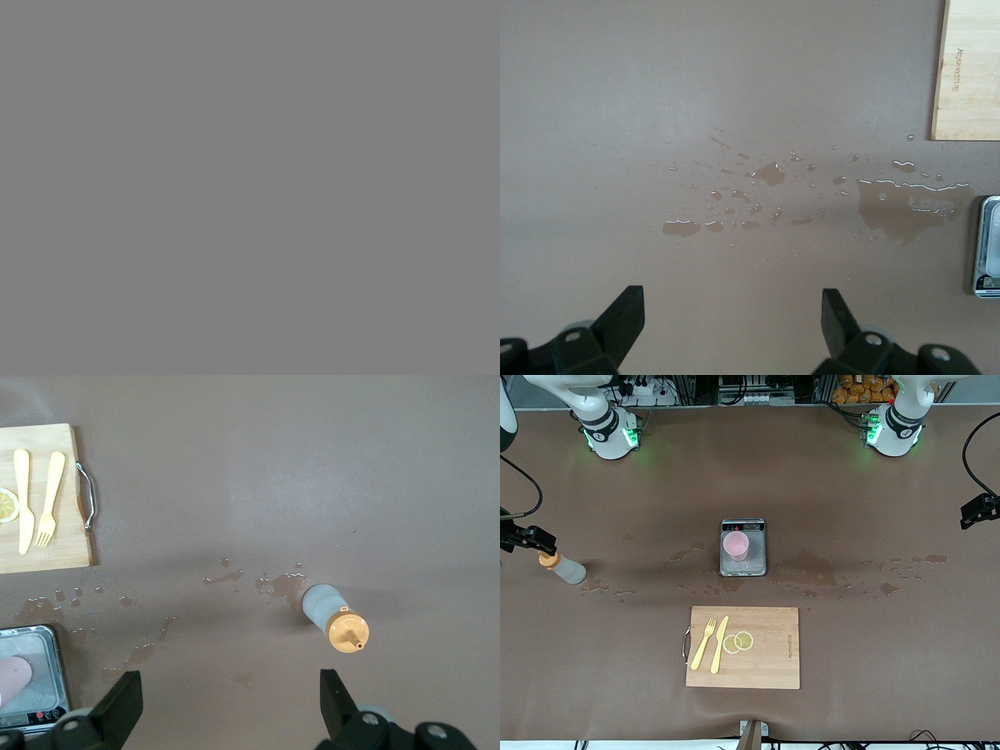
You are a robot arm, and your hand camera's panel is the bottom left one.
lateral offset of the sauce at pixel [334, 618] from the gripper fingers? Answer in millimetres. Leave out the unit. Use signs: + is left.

-122

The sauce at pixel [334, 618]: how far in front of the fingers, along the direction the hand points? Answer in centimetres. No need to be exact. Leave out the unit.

23

